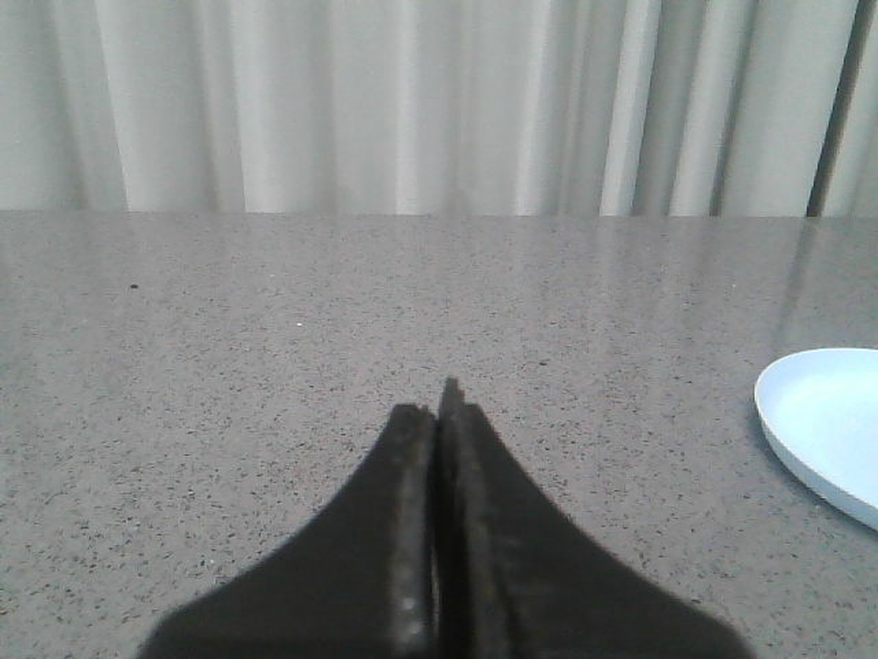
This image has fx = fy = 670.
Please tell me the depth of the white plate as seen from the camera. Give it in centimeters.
41.9 cm
